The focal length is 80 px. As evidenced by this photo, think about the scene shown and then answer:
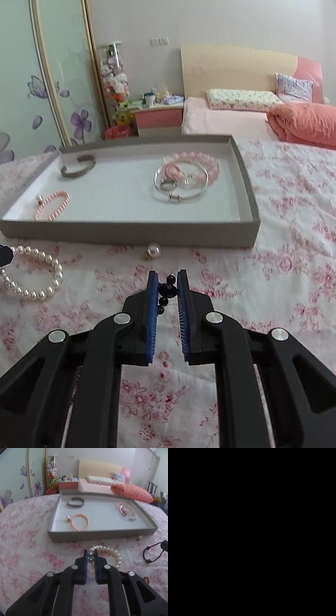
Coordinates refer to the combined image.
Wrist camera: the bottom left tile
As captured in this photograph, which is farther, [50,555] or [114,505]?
[114,505]

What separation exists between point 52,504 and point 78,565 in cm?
27.4

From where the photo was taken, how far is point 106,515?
249mm

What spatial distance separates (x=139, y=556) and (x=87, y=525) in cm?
15.6

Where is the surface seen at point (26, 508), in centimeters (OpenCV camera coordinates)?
(-24.4, -9.6, 26.1)

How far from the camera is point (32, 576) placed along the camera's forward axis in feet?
0.37

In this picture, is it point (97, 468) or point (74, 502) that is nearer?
point (74, 502)

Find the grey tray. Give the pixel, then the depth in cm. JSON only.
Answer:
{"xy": [100, 534], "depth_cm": 16.3}

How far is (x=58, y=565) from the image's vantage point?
0.14m

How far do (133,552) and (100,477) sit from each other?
2085 mm

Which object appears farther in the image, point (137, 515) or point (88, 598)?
point (137, 515)

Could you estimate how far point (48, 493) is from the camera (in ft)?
5.17

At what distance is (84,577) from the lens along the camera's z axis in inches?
2.43

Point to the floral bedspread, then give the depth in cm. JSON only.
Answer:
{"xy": [26, 551], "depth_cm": 14.6}

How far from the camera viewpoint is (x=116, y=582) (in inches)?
1.91

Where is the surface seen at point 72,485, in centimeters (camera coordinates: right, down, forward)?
(-27.9, -107.4, 160.8)

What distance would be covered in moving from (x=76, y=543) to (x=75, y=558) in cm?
3.4

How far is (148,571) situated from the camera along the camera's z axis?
0.12 m

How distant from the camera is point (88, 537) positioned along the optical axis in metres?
0.17
